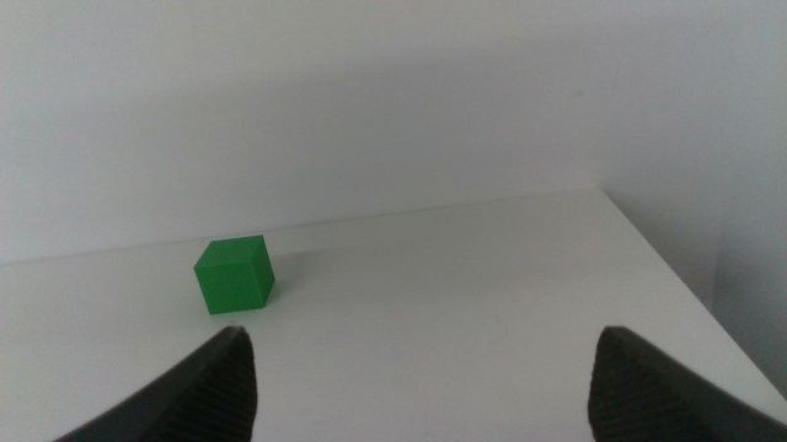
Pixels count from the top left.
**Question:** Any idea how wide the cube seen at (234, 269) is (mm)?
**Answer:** About 68 mm across.

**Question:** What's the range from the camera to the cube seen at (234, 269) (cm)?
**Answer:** 48.7 cm, roughly.

